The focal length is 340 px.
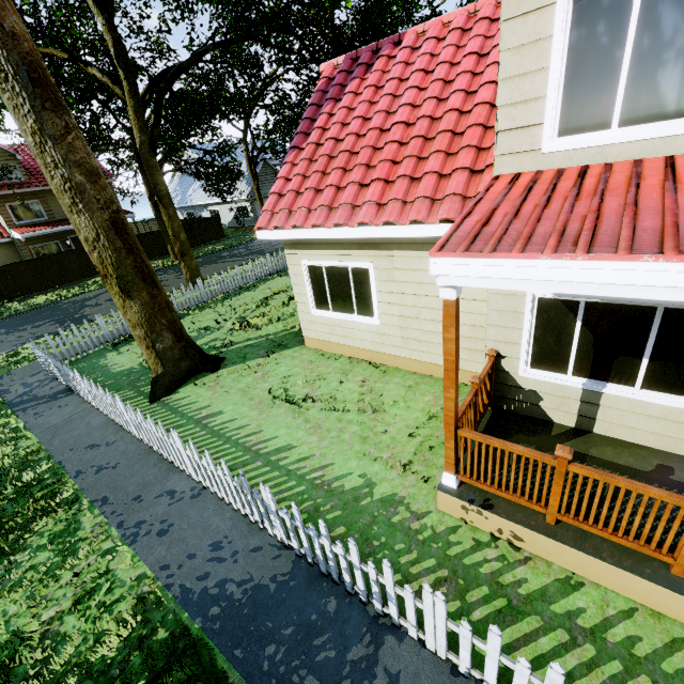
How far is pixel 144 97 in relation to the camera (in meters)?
22.7

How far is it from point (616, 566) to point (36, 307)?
85.3 ft

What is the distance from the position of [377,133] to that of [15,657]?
9.32m

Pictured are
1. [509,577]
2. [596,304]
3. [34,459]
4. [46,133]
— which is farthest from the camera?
[34,459]

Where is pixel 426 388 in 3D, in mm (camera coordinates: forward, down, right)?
(7023, 955, 1745)

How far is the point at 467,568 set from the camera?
399 cm

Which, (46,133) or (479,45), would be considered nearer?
(479,45)

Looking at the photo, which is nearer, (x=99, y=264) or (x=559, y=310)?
(x=559, y=310)

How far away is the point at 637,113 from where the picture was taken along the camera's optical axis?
3355mm

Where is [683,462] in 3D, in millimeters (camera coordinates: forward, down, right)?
(4301, 1512, 4294)

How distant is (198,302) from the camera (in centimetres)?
1473

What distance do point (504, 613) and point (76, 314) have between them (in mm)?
20361

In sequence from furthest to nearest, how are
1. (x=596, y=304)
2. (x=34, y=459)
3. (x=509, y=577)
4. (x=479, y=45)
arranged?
1. (x=34, y=459)
2. (x=479, y=45)
3. (x=596, y=304)
4. (x=509, y=577)

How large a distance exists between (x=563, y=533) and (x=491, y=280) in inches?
118

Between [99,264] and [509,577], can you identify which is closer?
[509,577]

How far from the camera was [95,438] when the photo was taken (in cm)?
736

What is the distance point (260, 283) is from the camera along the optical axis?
16.4m

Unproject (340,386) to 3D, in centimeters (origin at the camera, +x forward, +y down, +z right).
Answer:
(757, 98, -4)

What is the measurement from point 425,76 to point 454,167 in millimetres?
2667

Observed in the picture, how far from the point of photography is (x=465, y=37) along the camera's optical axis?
6.42 metres

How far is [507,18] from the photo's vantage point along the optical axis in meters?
3.55

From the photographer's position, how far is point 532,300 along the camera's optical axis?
4637 millimetres

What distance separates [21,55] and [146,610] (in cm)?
929
